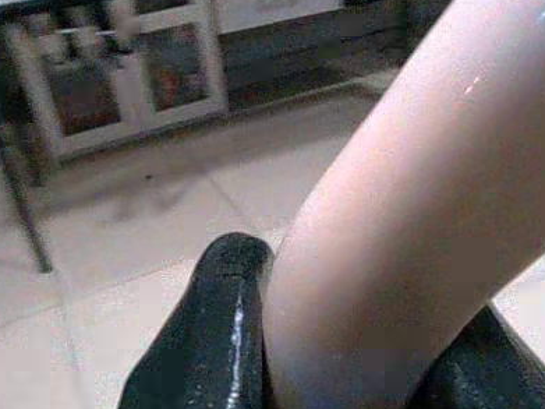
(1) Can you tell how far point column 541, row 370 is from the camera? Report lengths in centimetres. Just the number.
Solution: 6.6
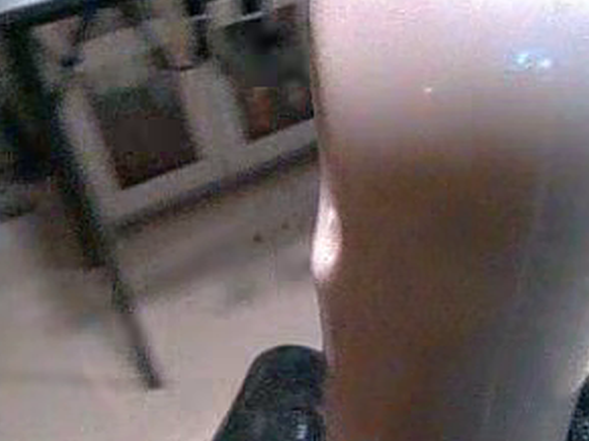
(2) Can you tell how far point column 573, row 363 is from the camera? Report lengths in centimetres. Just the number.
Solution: 5.4
